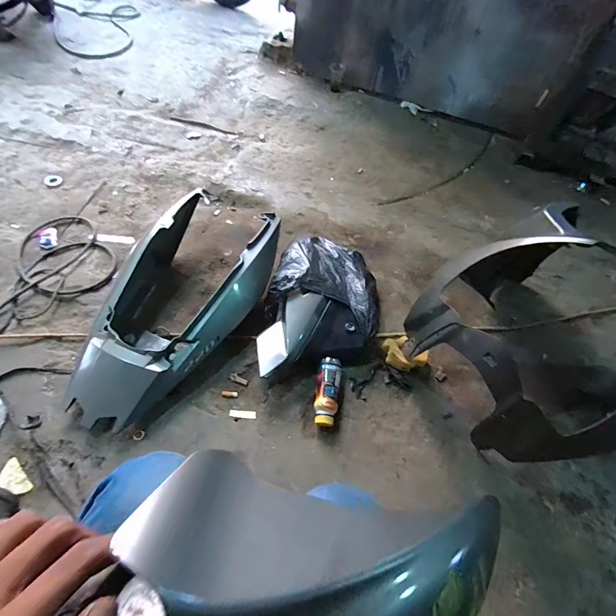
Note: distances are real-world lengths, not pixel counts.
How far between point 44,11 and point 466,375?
2.413 meters

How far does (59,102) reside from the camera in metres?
1.292

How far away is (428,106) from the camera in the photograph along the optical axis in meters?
1.466

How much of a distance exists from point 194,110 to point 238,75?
0.335 meters

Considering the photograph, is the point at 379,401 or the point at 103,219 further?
the point at 103,219

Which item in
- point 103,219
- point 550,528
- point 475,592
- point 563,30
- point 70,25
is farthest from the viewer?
point 70,25

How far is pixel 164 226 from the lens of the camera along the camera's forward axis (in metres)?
0.837

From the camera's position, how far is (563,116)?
1237 millimetres

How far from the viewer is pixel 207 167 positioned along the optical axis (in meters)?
1.166

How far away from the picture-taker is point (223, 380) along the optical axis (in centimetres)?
74.4

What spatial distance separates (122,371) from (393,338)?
2.020ft

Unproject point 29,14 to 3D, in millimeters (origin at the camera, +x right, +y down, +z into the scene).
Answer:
(-1308, -1379, 1545)

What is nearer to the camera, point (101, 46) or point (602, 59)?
point (602, 59)

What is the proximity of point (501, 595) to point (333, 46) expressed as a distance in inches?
71.13

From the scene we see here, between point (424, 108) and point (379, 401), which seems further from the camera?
point (424, 108)

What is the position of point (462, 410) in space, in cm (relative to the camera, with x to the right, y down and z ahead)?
(36.2, 23.9, 76.7)

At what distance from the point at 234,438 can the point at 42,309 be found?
58.4cm

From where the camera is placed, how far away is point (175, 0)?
1970mm

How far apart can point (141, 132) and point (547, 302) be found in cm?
151.7

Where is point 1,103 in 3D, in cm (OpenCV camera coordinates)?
(-114.1, -76.0, 122.3)

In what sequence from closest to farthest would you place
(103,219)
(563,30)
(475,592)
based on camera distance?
(475,592), (103,219), (563,30)

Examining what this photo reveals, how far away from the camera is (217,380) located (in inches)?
29.20

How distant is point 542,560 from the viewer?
62.5cm
